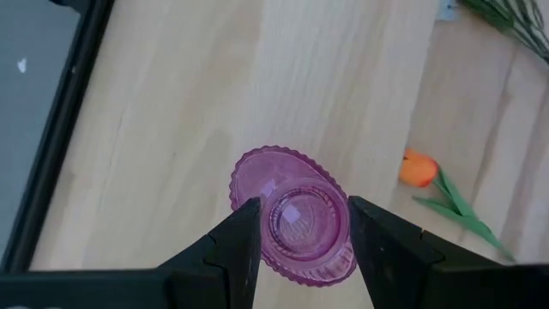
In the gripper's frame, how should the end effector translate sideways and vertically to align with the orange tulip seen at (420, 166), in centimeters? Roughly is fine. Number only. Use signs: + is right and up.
(15, -6)

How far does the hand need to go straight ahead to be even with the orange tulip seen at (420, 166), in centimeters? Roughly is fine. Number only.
19

